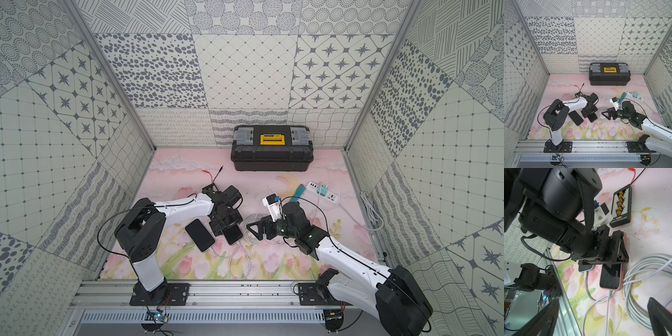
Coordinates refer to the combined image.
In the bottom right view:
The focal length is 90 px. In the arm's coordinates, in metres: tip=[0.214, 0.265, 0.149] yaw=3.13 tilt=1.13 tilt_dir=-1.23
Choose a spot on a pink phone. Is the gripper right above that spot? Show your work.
Pink phone: pixel (612, 275)
Spot straight below the gripper: (642, 308)
Error right in the picture ≈ -0.051 m
Error up in the picture ≈ 0.065 m
Picture right, in the arm's axes = (cos(yaw), sin(yaw)) = (cos(3.13), sin(3.13)) = (-1.000, 0.012)
Picture up, in the arm's axes = (-sin(yaw), cos(yaw)) = (-0.012, -1.000)
Move = error right * picture right + error up * picture up = -0.051 * (-1.000, 0.012) + 0.065 * (-0.012, -1.000) = (0.050, -0.066) m
Target = tip + move = (0.214, 0.265) + (0.050, -0.066) = (0.264, 0.199) m
Length of the move = sqrt(0.050^2 + (-0.066)^2) = 0.083 m
Lined up (within 0.02 m)? 0.083 >= 0.02, so no
